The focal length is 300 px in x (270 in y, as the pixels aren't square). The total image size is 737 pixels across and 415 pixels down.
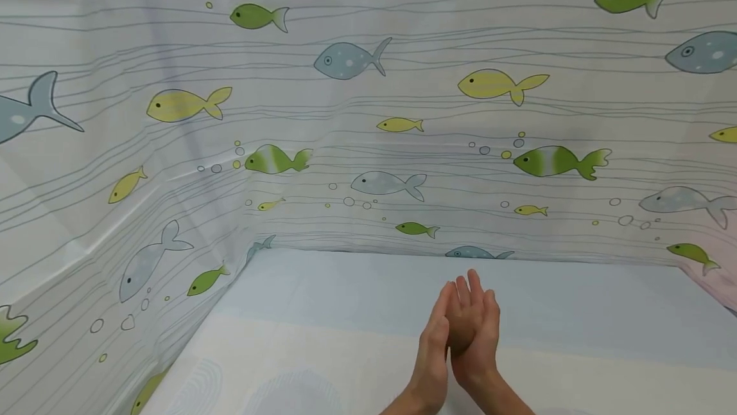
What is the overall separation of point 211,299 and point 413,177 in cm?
51.1

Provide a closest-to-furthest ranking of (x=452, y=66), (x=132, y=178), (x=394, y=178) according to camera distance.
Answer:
(x=132, y=178)
(x=452, y=66)
(x=394, y=178)

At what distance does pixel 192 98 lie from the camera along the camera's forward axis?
1.648 ft

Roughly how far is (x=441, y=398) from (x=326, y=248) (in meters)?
0.543

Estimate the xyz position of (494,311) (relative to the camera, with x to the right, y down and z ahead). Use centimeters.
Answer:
(15.3, 14.1, 37.0)

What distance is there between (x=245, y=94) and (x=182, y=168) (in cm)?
18.6

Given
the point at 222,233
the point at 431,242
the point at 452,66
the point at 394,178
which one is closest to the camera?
the point at 452,66

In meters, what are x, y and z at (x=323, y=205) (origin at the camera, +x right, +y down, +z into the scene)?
(-0.110, -0.006, 0.726)

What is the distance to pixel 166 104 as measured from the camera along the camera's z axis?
0.475 m

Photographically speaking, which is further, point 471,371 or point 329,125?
point 329,125

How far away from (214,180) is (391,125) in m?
0.364

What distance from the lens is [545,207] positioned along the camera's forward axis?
25.95 inches

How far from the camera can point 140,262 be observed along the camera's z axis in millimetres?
460

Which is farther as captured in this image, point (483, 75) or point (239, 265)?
point (239, 265)

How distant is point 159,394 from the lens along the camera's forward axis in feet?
1.542

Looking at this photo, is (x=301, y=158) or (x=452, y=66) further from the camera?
(x=301, y=158)

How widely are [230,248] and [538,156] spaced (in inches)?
26.34

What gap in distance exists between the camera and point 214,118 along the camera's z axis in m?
0.535

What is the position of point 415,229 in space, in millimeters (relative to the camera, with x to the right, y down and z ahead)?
(113, 59, 734)

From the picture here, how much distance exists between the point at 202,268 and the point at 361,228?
36.2 cm

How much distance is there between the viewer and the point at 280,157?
2.078ft

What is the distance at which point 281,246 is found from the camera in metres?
0.807

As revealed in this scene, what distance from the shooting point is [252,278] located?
692mm
